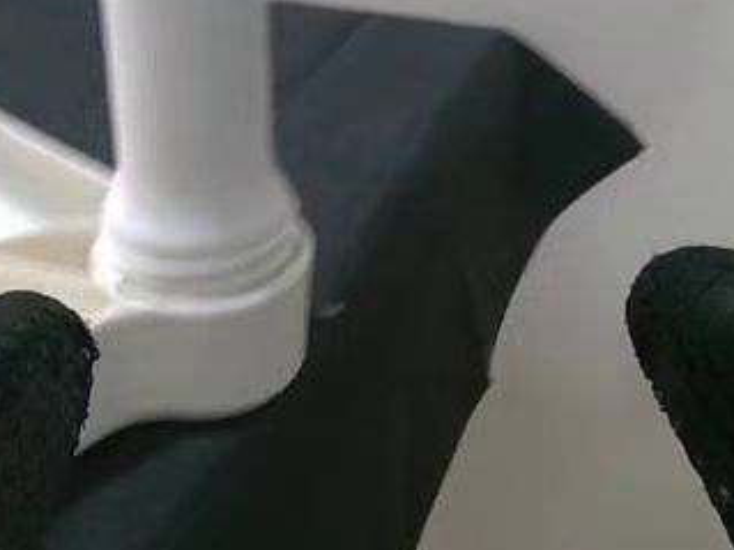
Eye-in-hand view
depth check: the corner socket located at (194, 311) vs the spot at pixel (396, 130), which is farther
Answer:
spot at pixel (396, 130)
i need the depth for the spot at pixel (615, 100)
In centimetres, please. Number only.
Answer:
57.2
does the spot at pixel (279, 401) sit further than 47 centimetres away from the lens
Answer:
No.
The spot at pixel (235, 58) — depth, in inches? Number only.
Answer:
8.6
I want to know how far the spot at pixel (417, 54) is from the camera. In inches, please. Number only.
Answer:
18.7
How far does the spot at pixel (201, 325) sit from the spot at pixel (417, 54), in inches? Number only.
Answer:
10.8
